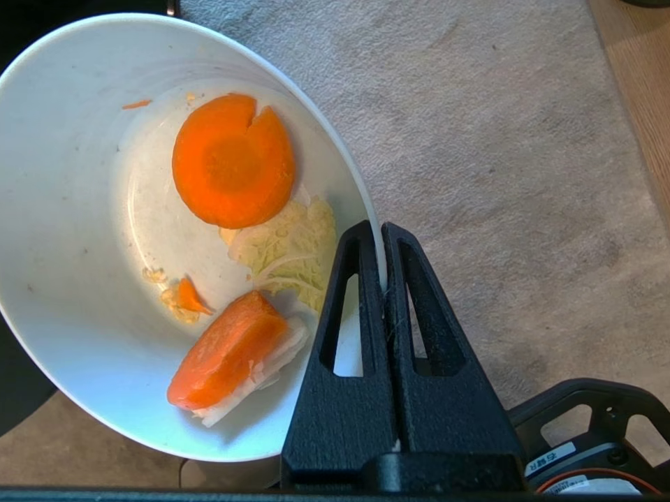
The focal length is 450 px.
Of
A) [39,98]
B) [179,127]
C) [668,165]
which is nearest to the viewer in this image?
[39,98]

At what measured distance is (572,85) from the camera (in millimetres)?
691

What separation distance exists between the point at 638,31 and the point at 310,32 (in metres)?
0.503

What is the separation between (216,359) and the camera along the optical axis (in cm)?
13.4

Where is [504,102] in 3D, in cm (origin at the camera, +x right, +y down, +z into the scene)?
(27.0, -23.7, 71.0)

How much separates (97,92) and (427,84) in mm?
666

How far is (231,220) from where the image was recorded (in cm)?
14.4

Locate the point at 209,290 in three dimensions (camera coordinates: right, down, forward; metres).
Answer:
(-0.045, 0.014, 0.160)

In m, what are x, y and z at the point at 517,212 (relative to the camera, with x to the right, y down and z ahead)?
(0.302, -0.064, 0.738)

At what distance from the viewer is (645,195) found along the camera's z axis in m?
0.705

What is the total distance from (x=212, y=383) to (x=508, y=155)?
69.9 cm

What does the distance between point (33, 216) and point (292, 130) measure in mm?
84

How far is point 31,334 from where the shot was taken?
0.445ft

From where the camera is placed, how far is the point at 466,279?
0.771 m

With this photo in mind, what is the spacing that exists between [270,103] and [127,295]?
84 mm

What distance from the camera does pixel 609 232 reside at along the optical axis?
0.724 m

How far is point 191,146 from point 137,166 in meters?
0.029

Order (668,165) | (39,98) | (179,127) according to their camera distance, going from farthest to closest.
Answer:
(668,165), (179,127), (39,98)

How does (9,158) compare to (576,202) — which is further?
(576,202)

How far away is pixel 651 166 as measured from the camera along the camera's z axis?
2.285 ft

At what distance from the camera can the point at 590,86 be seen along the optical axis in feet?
2.256

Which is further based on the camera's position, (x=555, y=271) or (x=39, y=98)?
(x=555, y=271)

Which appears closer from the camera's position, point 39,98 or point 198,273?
point 39,98
